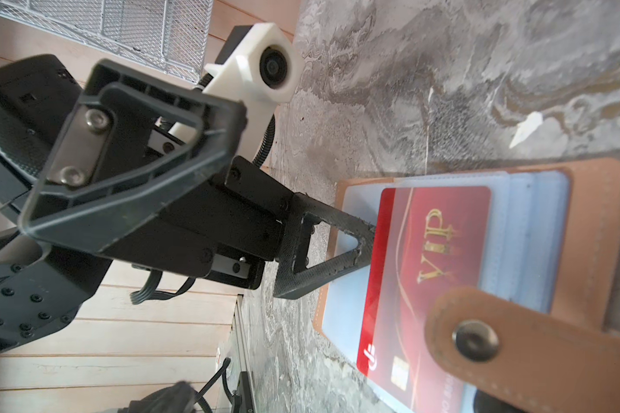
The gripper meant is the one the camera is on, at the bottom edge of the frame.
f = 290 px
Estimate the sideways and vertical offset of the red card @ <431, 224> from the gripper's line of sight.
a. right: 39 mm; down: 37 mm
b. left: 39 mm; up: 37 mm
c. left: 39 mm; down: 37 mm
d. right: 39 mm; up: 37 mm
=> d
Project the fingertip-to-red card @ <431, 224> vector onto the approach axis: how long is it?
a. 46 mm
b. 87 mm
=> a
